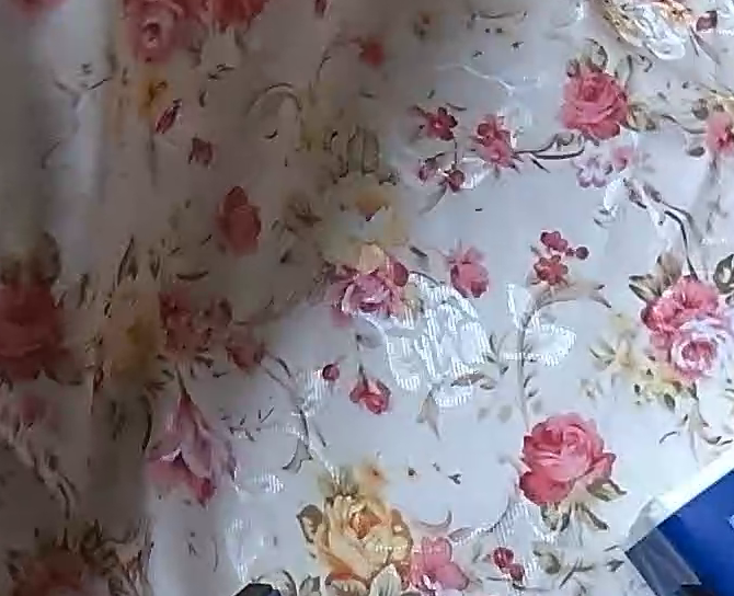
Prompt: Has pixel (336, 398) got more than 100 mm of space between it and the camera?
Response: Yes.

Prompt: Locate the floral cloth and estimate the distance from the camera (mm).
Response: (253, 190), 221 mm

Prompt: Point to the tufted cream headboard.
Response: No tufted cream headboard visible.

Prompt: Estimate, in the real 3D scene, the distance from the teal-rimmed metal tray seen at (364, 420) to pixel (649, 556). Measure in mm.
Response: Teal-rimmed metal tray not found.

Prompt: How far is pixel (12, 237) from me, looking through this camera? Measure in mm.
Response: 157 mm.

